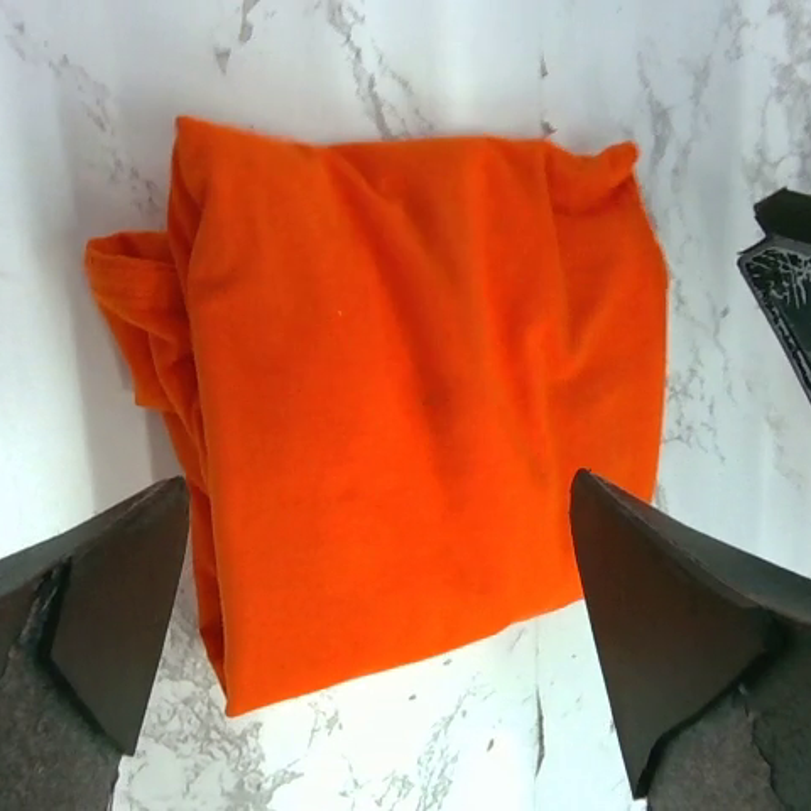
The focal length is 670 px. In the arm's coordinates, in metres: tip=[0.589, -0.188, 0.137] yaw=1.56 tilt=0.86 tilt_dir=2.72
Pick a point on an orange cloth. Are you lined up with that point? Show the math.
Orange cloth: at (384, 342)
Going straight down, the gripper lands at: (284, 441)
Gap right in the picture ≈ 0.039 m
Gap up in the picture ≈ 0.032 m
Picture right, in the arm's axes = (cos(yaw), sin(yaw)) = (cos(1.56), sin(1.56)) = (0.011, 1.000)
Picture up, in the arm's axes = (-sin(yaw), cos(yaw)) = (-1.000, 0.011)
Move = gap right * picture right + gap up * picture up = 0.039 * (0.011, 1.000) + 0.032 * (-1.000, 0.011) = (-0.032, 0.039) m
Goal = tip + move = (0.589, -0.188) + (-0.032, 0.039) = (0.557, -0.149) m
Distance to move = sqrt((-0.032)^2 + 0.039^2) = 0.050 m
Lined up (within 0.02 m)? 0.050 >= 0.02, so no
